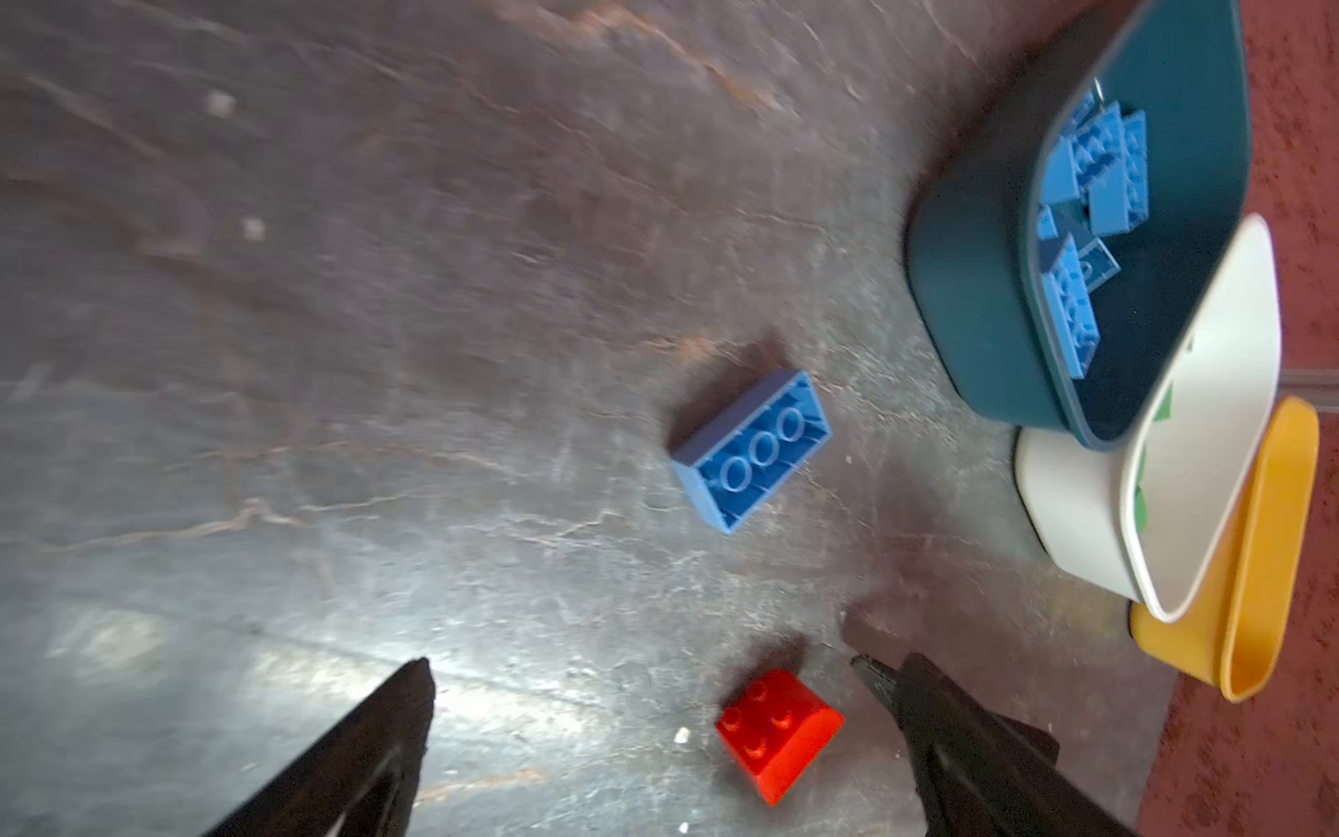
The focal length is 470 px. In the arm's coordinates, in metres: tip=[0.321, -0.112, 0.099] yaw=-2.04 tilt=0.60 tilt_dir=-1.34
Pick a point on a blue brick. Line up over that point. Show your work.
Blue brick: pixel (736, 460)
Spot straight below the gripper: (545, 541)
Offset right in the picture ≈ 0.071 m
Offset up in the picture ≈ 0.026 m
Picture right, in the arm's axes = (cos(yaw), sin(yaw)) = (cos(-2.04), sin(-2.04)) = (-0.452, -0.892)
Picture up, in the arm's axes = (-sin(yaw), cos(yaw)) = (0.892, -0.452)
Move = offset right × picture right + offset up × picture up = 0.071 × (-0.452, -0.892) + 0.026 × (0.892, -0.452) = (-0.009, -0.075) m
Goal = tip + move = (0.321, -0.112) + (-0.009, -0.075) = (0.312, -0.187) m
Distance to move = √((-0.009)² + (-0.075)²) = 0.076 m
Lined up before moving (within 0.02 m)? 0.076 ≥ 0.02, so no
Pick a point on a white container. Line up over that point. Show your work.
White container: pixel (1076, 483)
Spot straight below the gripper: (545, 541)
Offset right in the picture ≈ 0.306 m
Offset up in the picture ≈ -0.004 m
Picture right, in the arm's axes = (cos(yaw), sin(yaw)) = (cos(-2.04), sin(-2.04)) = (-0.452, -0.892)
Picture up, in the arm's axes = (-sin(yaw), cos(yaw)) = (0.892, -0.452)
Move = offset right × picture right + offset up × picture up = 0.306 × (-0.452, -0.892) + (-0.004) × (0.892, -0.452) = (-0.142, -0.271) m
Goal = tip + move = (0.321, -0.112) + (-0.142, -0.271) = (0.179, -0.383) m
Distance to move = √((-0.142)² + (-0.271)²) = 0.306 m
Lined up before moving (within 0.02 m)? 0.306 ≥ 0.02, so no
